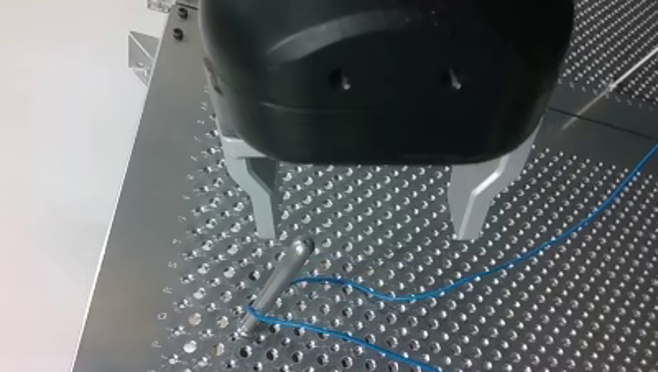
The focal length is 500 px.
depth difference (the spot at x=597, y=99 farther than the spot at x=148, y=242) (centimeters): 29.6
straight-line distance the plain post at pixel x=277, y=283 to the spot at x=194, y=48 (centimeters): 30.0
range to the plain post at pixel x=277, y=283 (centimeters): 29.1
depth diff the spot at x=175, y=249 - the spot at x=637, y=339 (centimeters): -10.8
